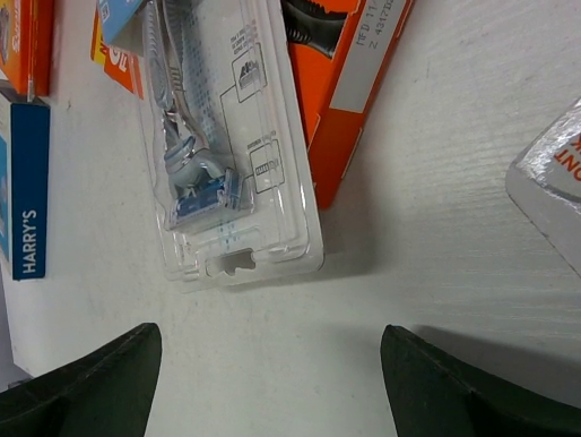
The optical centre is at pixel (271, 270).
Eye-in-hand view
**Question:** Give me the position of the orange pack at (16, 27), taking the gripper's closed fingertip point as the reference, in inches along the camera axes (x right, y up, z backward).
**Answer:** (-8.9, 9.3, -9.6)

